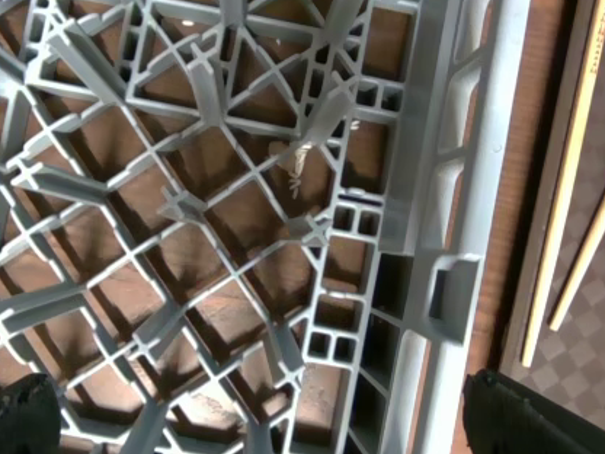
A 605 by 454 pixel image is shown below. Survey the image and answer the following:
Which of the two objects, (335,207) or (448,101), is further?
(335,207)

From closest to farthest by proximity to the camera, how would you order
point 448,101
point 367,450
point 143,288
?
point 448,101, point 367,450, point 143,288

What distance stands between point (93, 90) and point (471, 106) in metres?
0.183

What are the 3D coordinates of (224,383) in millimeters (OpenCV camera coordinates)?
(-43, 87, 258)

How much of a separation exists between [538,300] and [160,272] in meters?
0.212

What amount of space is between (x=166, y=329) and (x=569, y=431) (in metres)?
0.192

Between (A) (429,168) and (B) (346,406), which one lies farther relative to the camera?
(B) (346,406)

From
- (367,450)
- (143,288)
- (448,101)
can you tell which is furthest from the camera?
(143,288)

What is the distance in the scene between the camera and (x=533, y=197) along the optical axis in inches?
11.07

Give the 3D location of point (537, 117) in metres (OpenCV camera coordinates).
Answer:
(0.133, -0.063, 0.282)

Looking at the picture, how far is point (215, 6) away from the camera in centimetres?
26.2

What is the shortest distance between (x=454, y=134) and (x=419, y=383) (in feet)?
0.355

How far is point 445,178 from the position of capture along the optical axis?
20.9 cm

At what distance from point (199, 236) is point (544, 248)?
0.635 ft

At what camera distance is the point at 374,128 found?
0.900 feet

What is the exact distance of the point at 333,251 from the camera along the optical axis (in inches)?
10.52

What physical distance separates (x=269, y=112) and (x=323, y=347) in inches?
5.24

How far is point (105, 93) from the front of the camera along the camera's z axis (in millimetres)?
231

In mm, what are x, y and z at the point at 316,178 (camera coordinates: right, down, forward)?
(7, -27, 268)

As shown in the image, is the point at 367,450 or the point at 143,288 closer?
the point at 367,450

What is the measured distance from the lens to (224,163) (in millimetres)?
262

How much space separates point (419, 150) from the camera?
22.8 cm

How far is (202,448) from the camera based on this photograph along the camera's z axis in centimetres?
25.4
